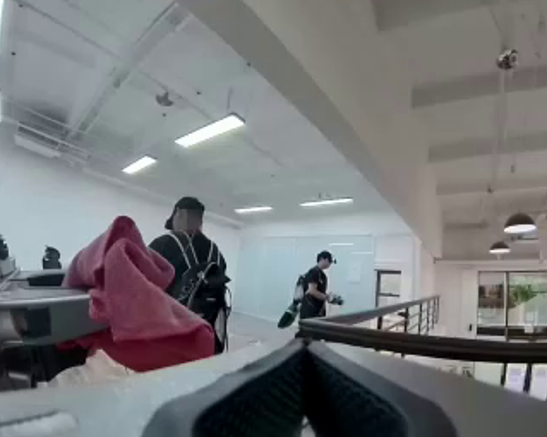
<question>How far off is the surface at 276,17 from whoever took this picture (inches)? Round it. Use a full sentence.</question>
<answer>The camera is separated from the surface at 276,17 by 36 in.</answer>
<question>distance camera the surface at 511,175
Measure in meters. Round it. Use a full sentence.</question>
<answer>The surface at 511,175 lies at roughly 3.93 m from the camera.</answer>
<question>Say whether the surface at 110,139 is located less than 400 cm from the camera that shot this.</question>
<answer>no</answer>
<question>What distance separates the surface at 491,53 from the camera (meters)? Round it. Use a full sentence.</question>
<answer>The surface at 491,53 lies at roughly 1.97 m from the camera.</answer>
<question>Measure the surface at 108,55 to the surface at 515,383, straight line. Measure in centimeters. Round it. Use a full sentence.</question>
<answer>The surface at 108,55 and the surface at 515,383 sit about 1119 cm from each other.</answer>
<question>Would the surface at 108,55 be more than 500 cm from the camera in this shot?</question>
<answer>no</answer>
